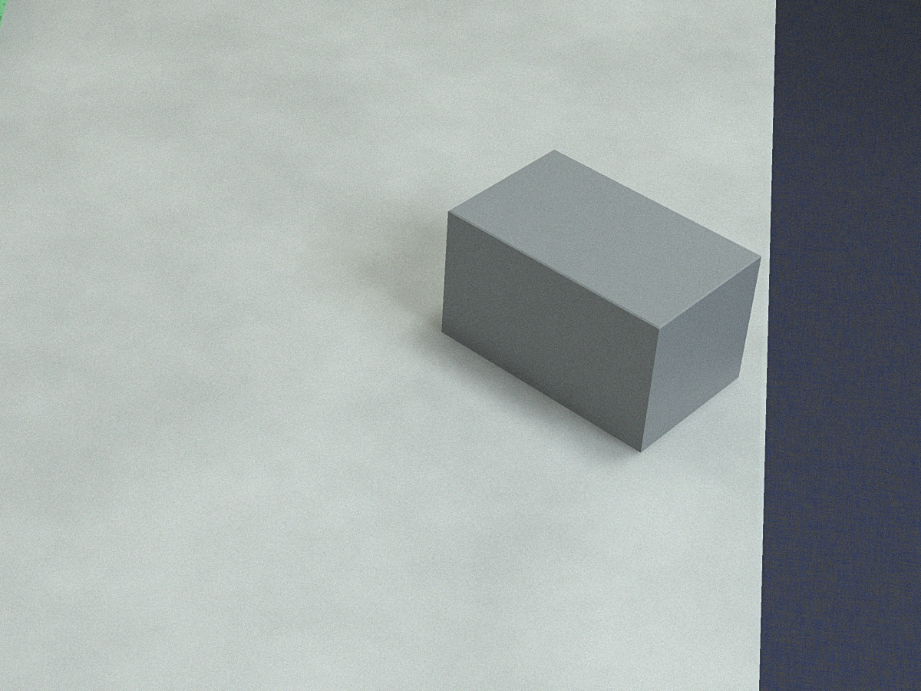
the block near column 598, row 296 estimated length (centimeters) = 10.7
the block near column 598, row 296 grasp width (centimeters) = 7.1
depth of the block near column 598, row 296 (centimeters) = 54.4
